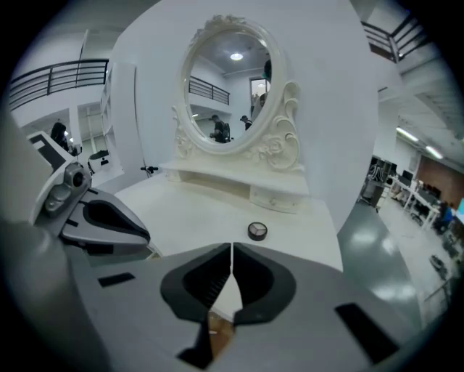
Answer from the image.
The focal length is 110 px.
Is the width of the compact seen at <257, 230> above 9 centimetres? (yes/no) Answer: no
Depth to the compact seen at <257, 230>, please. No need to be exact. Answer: 25 centimetres
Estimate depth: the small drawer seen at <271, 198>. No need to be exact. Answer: 33 centimetres
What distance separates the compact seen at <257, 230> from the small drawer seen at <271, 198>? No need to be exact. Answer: 12 centimetres
